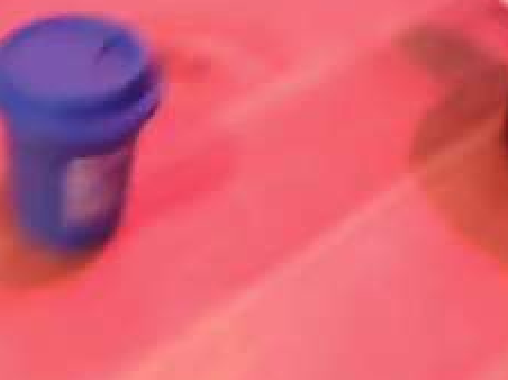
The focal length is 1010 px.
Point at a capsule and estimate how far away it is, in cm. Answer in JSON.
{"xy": [68, 133], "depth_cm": 18.7}
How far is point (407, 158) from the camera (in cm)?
24.8
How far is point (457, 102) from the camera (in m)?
0.265
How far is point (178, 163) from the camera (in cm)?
24.1
